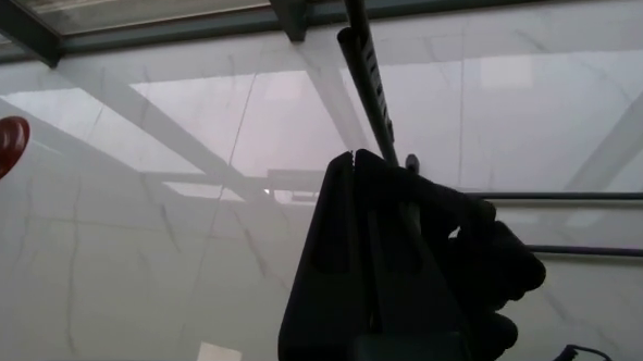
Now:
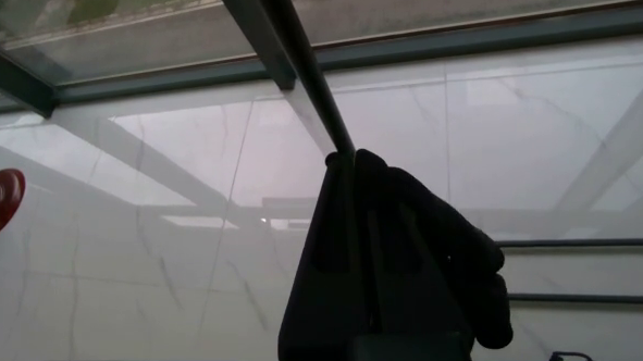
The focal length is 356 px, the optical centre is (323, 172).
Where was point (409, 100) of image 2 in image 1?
[425, 54]
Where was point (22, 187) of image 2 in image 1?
[26, 135]
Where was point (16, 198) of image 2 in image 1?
[20, 146]
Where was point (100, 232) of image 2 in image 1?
[102, 179]
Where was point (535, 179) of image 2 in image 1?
[554, 135]
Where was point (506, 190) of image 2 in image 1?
[522, 145]
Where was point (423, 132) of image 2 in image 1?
[438, 85]
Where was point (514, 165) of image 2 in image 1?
[532, 120]
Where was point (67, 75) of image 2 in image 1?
[75, 24]
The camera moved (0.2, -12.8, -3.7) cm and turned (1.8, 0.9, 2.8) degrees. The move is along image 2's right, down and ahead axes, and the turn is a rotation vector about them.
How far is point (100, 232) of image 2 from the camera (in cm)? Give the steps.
Match in image 1: (102, 179)
Lens distortion: small
Corrected for the turn = (102, 179) rotated by (-1.8, -0.9, -2.8) degrees = (95, 201)
Disparity in y = 201 - 232 = -31 px
Pixels from centre = 201 - 172 = 29 px
Depth = (focal length × move down - pixels from centre × move ahead) / disparity = (356 × (-12.8) - 29 × (-3.7)) / (-31) = (-4556.8 - (-107.3)) / (-31) = -4449.5 / (-31) = 143.5 cm
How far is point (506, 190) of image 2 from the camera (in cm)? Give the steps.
Match in image 1: (522, 145)
Lens distortion: small
Corrected for the turn = (522, 145) rotated by (-1.8, -0.9, -2.8) degrees = (513, 147)
Disparity in y = 147 - 190 = -43 px
Pixels from centre = 147 - 172 = -25 px
Depth = (focal length × move down - pixels from centre × move ahead) / disparity = (356 × (-12.8) - (-25) × (-3.7)) / (-43) = (-4556.8 - 92.5) / (-43) = -4649.3 / (-43) = 108.1 cm
